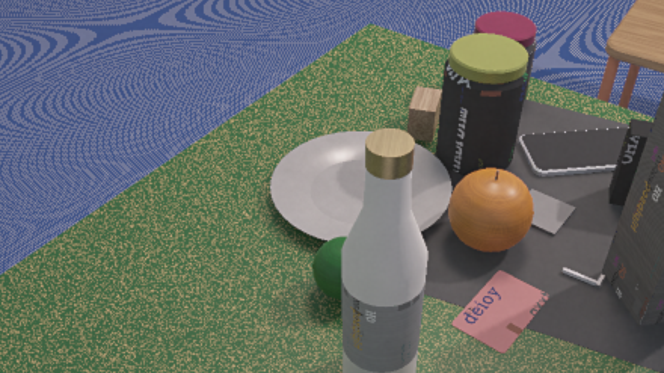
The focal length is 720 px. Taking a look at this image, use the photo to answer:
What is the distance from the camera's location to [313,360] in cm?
59.8

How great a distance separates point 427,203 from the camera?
0.736m

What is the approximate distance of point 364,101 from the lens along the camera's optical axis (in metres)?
0.906

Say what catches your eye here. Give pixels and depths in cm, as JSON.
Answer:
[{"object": "jar", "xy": [482, 103], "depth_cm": 72.2}, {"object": "block", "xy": [424, 114], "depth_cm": 81.9}]

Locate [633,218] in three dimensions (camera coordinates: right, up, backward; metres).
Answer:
(0.260, -0.027, -0.608)

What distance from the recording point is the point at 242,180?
787mm

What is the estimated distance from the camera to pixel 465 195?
663 millimetres

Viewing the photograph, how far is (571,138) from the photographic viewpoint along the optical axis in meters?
0.827

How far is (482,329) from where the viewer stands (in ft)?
2.026

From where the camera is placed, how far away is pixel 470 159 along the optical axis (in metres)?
0.767
